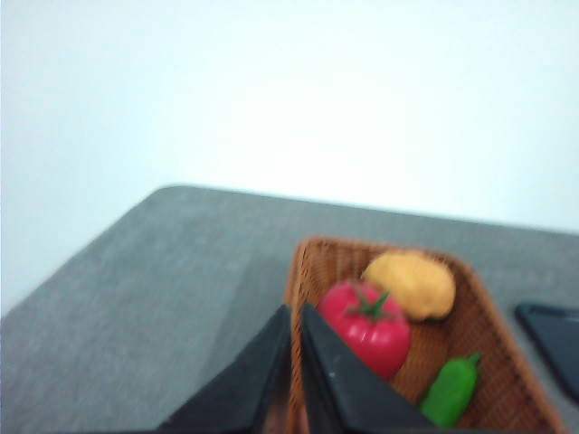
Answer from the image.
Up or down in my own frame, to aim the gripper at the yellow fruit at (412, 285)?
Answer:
down
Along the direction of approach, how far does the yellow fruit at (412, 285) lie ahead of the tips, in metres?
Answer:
approx. 0.259 metres
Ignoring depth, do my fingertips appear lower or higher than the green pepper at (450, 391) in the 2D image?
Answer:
higher
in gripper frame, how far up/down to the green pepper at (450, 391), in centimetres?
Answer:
down 16.4 centimetres
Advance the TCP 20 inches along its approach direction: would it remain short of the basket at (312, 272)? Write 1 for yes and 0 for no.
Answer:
0
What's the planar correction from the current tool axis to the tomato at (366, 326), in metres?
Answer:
right 0.054 metres; down 0.122 metres
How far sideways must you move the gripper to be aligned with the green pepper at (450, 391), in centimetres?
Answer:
right 11.6 centimetres
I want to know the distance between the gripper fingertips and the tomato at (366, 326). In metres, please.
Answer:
approx. 0.214 metres
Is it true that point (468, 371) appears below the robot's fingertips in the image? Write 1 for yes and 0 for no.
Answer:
1
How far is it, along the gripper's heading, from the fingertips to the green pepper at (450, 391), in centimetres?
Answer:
approx. 14.3 centimetres
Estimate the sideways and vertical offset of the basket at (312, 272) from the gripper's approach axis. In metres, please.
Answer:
right 0.017 metres; down 0.147 metres
